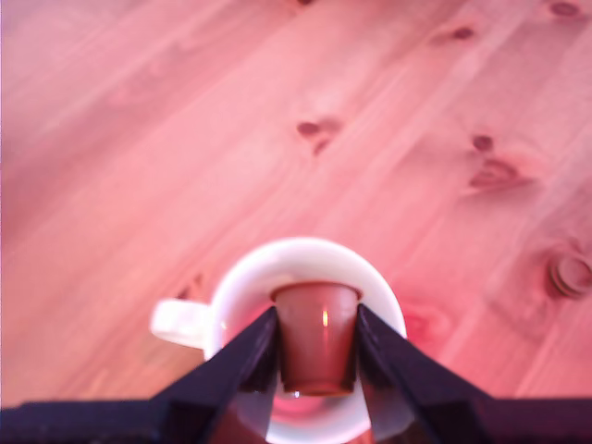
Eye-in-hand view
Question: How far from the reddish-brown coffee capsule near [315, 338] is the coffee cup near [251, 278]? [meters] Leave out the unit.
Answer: 0.075

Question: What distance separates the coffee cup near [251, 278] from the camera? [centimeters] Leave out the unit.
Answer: 18.1

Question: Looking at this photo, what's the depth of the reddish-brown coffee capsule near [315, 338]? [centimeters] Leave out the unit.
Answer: 11.0

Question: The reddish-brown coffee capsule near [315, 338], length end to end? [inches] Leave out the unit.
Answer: 1.2

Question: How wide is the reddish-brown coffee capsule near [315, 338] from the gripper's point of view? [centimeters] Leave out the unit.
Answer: 2.1

